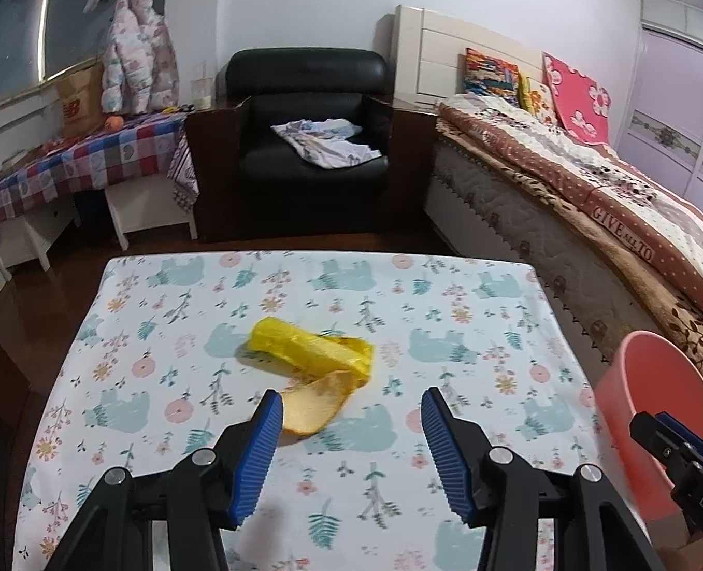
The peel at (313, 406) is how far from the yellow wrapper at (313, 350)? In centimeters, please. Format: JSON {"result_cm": 4}
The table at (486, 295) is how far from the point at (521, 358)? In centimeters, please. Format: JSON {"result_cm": 9}
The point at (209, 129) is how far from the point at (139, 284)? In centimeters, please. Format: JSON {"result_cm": 86}
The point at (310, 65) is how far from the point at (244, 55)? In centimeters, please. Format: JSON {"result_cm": 34}
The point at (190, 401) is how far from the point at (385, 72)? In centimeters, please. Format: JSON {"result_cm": 172}
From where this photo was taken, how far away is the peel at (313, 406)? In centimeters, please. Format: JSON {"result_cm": 21}
